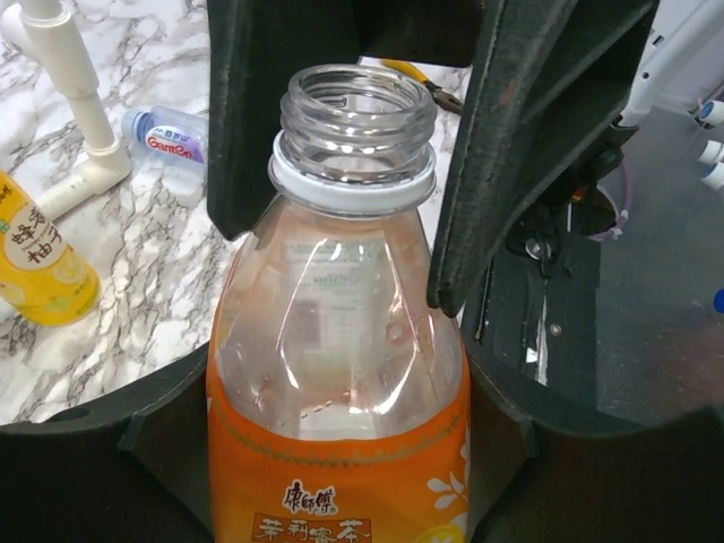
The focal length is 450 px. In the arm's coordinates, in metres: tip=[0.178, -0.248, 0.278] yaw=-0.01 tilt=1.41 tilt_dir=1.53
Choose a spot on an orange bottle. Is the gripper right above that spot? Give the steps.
Orange bottle: at (337, 385)
Where the gripper would land: (345, 333)
Gap right in the picture ≈ -0.007 m
Gap up in the picture ≈ -0.034 m
Picture right, in the arm's axes = (cos(yaw), sin(yaw)) = (cos(-0.01), sin(-0.01)) = (1.000, -0.010)
Picture up, in the arm's axes = (-sin(yaw), cos(yaw)) = (0.010, 1.000)
Move = gap right × picture right + gap up × picture up = -0.007 × (1.000, -0.010) + (-0.034) × (0.010, 1.000) = (-0.007, -0.034) m
Target = tip + move = (0.178, -0.248) + (-0.007, -0.034) = (0.171, -0.282) m
Distance to move = √((-0.007)² + (-0.034)²) = 0.035 m
Lined up (within 0.02 m)? 0.035 ≥ 0.02, so no
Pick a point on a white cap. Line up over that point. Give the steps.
White cap: at (376, 198)
Where the gripper would land: (345, 333)
Gap right in the picture ≈ -0.004 m
Gap up in the picture ≈ -0.010 m (measured parallel to the ground, though from here the point appears above the landing spot)
Picture right, in the arm's axes = (cos(yaw), sin(yaw)) = (cos(-0.01), sin(-0.01)) = (1.000, -0.010)
Picture up, in the arm's axes = (-sin(yaw), cos(yaw)) = (0.010, 1.000)
Move = gap right × picture right + gap up × picture up = -0.004 × (1.000, -0.010) + (-0.010) × (0.010, 1.000) = (-0.004, -0.010) m
Target = tip + move = (0.178, -0.248) + (-0.004, -0.010) = (0.174, -0.258) m
Distance to move = √((-0.004)² + (-0.010)²) = 0.011 m
Lined up before the move (within 0.02 m)? 0.011 < 0.02, so yes
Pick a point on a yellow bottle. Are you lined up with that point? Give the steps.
Yellow bottle: at (49, 282)
Where the gripper would land: (345, 333)
Gap right in the picture ≈ -0.212 m
Gap up in the picture ≈ 0.110 m
Picture right, in the arm's axes = (cos(yaw), sin(yaw)) = (cos(-0.01), sin(-0.01)) = (1.000, -0.010)
Picture up, in the arm's axes = (-sin(yaw), cos(yaw)) = (0.010, 1.000)
Move = gap right × picture right + gap up × picture up = -0.212 × (1.000, -0.010) + 0.110 × (0.010, 1.000) = (-0.211, 0.112) m
Target = tip + move = (0.178, -0.248) + (-0.211, 0.112) = (-0.033, -0.136) m
Distance to move = √((-0.211)² + 0.112²) = 0.239 m
Lined up (within 0.02 m)? 0.239 ≥ 0.02, so no
